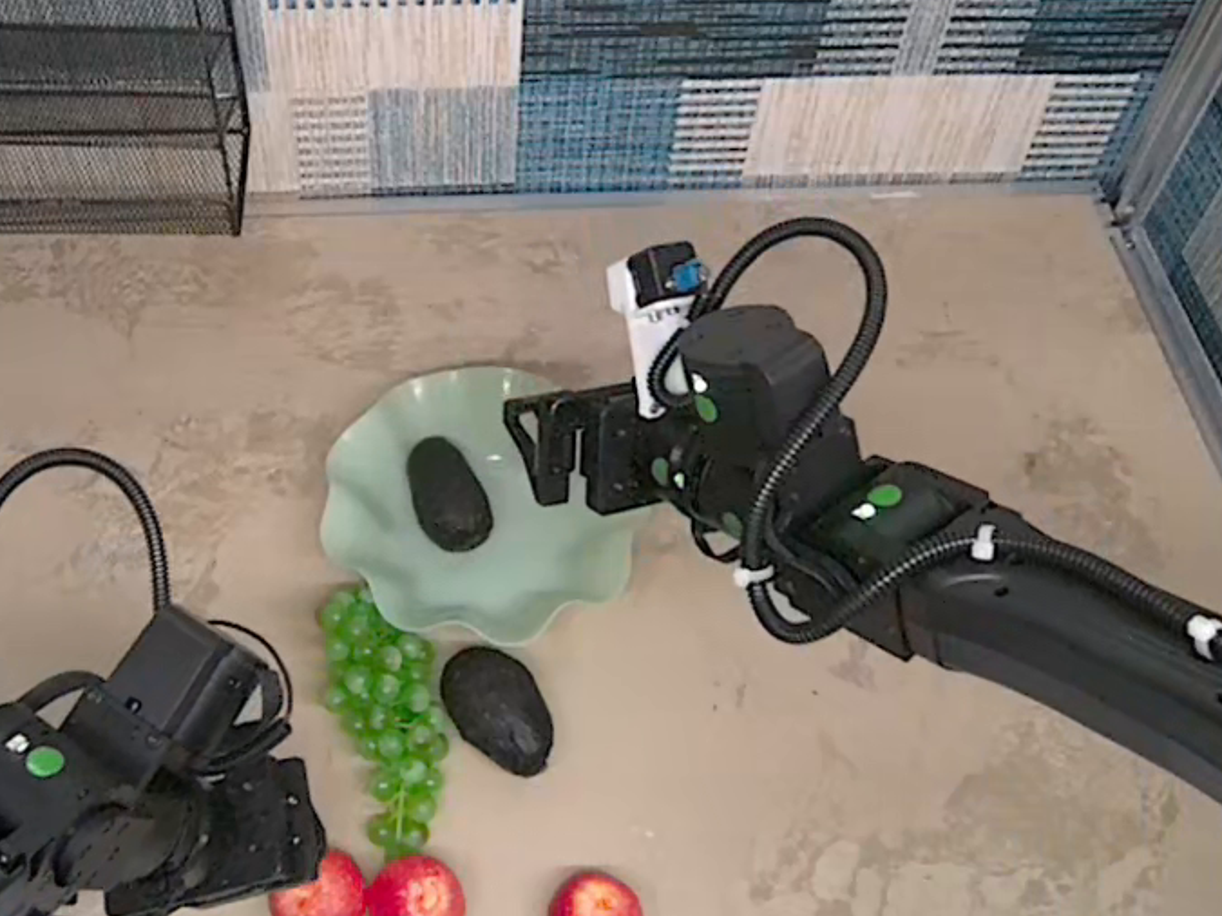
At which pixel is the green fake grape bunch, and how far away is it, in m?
(388, 676), 0.892 m
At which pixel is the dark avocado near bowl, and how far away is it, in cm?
(493, 697), 88.5 cm
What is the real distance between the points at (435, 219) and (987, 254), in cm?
48.6
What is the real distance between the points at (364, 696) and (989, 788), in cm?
41.3
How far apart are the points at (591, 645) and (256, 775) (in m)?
0.303
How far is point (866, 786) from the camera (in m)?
0.905
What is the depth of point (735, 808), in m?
0.892
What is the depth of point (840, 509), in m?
0.641
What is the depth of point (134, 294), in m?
1.179
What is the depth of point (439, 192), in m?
1.271
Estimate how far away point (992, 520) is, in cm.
60.4
